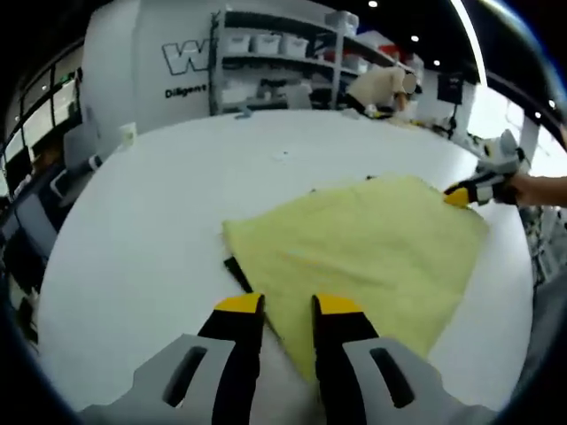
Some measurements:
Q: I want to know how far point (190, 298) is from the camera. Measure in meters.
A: 0.128 m
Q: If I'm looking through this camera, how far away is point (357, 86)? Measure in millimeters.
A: 1398 mm
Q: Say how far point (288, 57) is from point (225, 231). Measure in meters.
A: 2.264 m
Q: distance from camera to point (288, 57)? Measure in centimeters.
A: 158.8 cm
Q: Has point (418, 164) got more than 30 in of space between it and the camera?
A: no
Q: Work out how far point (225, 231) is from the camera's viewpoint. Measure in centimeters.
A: 18.5 cm
